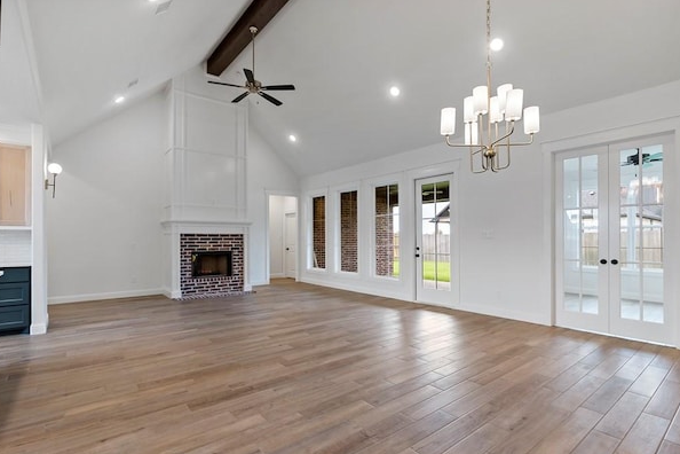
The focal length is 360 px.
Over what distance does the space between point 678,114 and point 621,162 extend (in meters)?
0.67

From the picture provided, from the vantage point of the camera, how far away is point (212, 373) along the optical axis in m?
3.14

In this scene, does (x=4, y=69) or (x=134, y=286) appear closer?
(x=4, y=69)

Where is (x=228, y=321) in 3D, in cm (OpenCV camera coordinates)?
(-161, 136, 506)

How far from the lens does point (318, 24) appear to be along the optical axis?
518 centimetres

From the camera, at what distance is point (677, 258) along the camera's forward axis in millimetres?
3925

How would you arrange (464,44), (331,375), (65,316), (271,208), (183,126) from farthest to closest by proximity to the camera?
(271,208), (183,126), (65,316), (464,44), (331,375)

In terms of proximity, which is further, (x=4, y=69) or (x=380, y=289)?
(x=380, y=289)

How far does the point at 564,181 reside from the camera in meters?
4.85

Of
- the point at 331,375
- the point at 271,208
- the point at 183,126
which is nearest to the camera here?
the point at 331,375

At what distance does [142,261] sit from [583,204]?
7.70 m

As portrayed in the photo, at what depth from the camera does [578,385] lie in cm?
293

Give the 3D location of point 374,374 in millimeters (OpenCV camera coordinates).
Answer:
(304, 1297, 3131)

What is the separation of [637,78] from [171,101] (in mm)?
7371

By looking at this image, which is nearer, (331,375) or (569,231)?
(331,375)

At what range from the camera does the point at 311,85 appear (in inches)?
252

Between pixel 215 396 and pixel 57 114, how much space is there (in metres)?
4.76

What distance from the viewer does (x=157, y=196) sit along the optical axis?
293 inches

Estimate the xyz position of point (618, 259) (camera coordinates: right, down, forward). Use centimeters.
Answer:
(335, 40, 439)

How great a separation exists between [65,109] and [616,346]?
7573mm

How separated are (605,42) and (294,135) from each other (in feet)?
18.7

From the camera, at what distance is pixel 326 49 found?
5.53 metres

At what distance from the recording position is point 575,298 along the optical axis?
473cm
